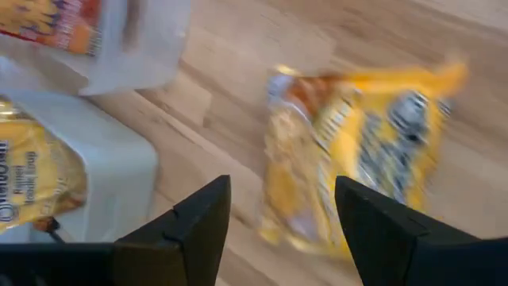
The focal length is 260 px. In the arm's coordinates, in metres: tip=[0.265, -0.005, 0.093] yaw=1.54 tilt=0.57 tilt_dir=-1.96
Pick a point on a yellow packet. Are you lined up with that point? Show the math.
Yellow packet: pixel (357, 155)
Going straight down, the gripper lands at: (325, 159)
Gap right in the image ≈ 0.018 m
Gap up in the image ≈ 0.004 m
Image right, in the arm's axes = (cos(yaw), sin(yaw)) = (cos(1.54), sin(1.54)) = (0.031, 1.000)
Image up, in the arm's axes = (-sin(yaw), cos(yaw)) = (-1.000, 0.031)
Move = gap right × image right + gap up × image up = 0.018 × (0.031, 1.000) + 0.004 × (-1.000, 0.031) = (-0.003, 0.018) m
New position = tip + move = (0.265, -0.005) + (-0.003, 0.018) = (0.262, 0.013) m
Length of the move = √((-0.003)² + 0.018²) = 0.018 m
Lined up (within 0.02 m)? 0.018 < 0.02, so yes
